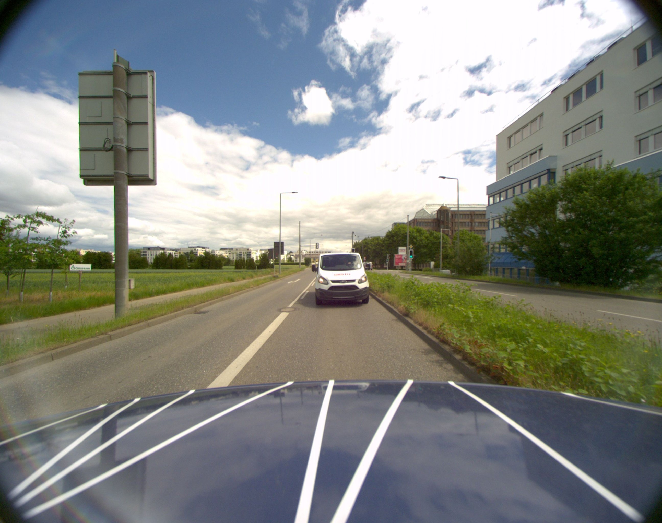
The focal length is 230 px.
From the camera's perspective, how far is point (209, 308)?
8.84m

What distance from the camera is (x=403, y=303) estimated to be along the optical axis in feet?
24.1

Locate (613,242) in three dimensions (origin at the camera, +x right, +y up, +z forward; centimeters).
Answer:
(1201, 92, 993)

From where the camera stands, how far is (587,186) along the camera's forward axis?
11075mm

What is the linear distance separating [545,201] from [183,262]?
7449 centimetres

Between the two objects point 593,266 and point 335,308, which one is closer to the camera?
point 335,308

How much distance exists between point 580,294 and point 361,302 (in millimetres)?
10339

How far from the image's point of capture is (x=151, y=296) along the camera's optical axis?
1594 centimetres

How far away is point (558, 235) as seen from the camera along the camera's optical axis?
11505 mm

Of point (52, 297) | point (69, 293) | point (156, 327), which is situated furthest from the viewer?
point (69, 293)

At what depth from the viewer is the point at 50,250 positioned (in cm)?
1320

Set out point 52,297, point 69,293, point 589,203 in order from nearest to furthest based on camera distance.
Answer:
point 589,203, point 52,297, point 69,293

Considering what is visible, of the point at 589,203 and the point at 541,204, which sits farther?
the point at 541,204

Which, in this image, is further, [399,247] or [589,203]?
[399,247]

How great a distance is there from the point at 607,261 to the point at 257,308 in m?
15.6

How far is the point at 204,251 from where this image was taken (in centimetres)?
6511

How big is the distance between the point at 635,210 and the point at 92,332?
61.8ft

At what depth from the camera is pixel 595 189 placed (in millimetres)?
10570

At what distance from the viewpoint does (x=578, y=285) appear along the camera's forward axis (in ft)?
39.5

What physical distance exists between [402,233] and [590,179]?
59038 mm

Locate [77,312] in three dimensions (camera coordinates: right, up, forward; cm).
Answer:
(-1230, -236, 1121)

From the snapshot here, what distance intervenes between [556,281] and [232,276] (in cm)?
3148

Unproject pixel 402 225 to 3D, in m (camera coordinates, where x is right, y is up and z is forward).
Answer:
(21.65, 11.90, 71.86)
